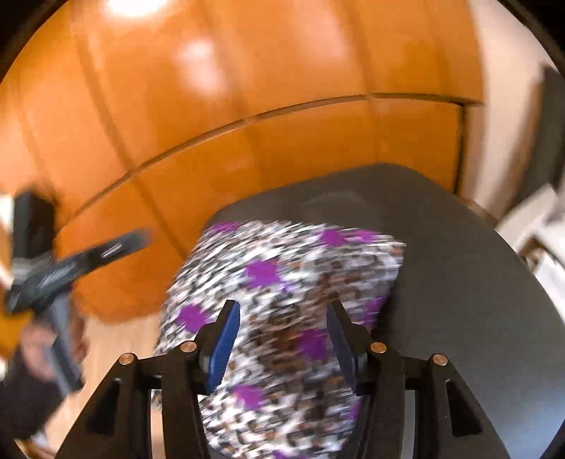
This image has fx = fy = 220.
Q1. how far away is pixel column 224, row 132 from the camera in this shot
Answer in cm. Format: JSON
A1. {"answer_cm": 52.7}

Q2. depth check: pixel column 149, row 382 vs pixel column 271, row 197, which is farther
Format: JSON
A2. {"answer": "pixel column 271, row 197"}

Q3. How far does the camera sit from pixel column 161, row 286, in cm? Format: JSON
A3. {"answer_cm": 83.7}

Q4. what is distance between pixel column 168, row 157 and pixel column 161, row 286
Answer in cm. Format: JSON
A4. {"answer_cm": 56.7}

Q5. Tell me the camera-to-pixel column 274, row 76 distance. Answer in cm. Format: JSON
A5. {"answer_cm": 44.9}

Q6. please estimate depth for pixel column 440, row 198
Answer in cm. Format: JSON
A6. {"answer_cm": 35.2}

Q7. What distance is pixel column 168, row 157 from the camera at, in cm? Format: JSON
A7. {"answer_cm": 53.0}

